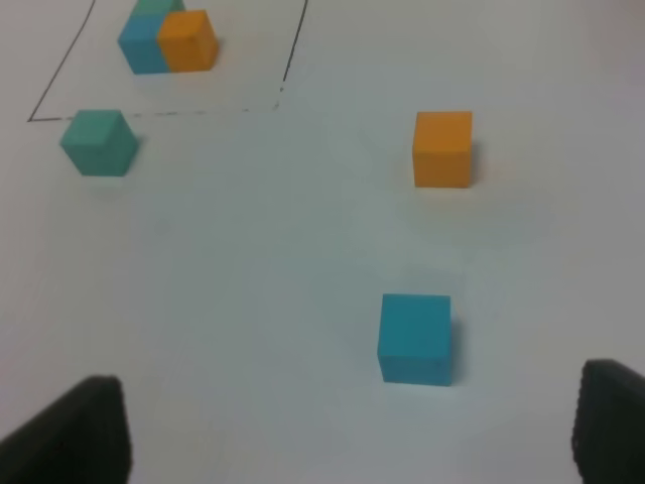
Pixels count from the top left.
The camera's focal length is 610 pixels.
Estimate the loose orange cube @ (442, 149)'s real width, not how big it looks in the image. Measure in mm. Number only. 41
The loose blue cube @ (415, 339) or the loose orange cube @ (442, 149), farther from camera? loose orange cube
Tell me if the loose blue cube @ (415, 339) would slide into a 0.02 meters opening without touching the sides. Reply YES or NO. NO
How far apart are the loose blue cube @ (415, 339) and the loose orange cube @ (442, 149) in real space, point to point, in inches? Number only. 6
